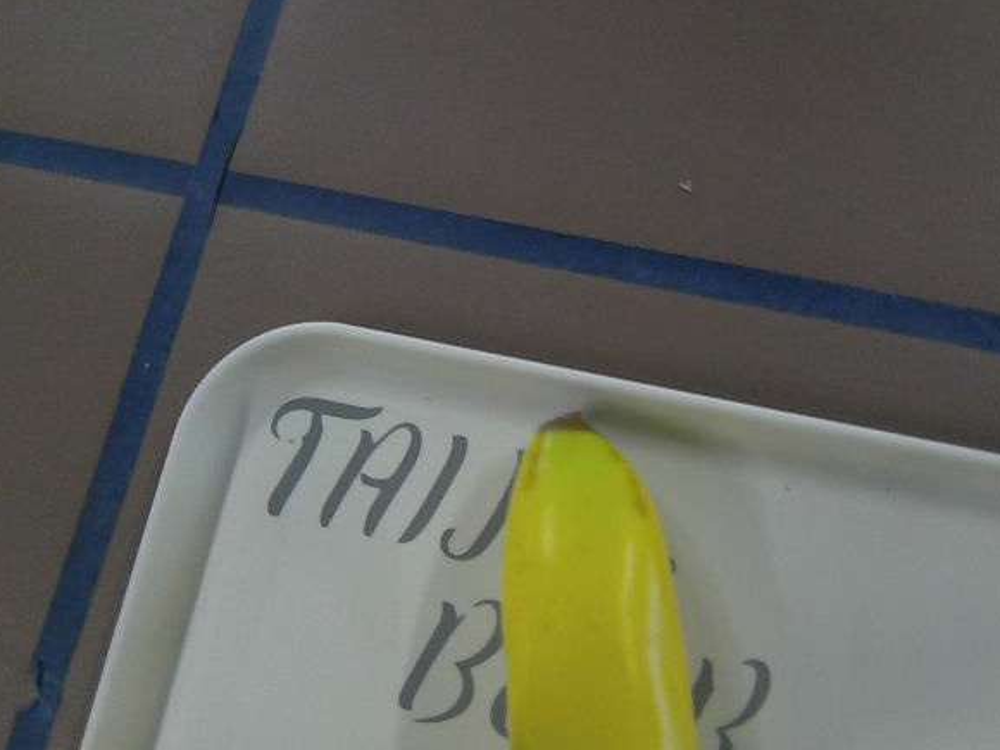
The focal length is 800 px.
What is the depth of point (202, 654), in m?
0.191
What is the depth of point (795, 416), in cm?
18.3
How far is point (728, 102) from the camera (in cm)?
21.0
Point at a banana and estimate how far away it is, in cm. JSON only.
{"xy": [599, 697], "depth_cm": 14.8}
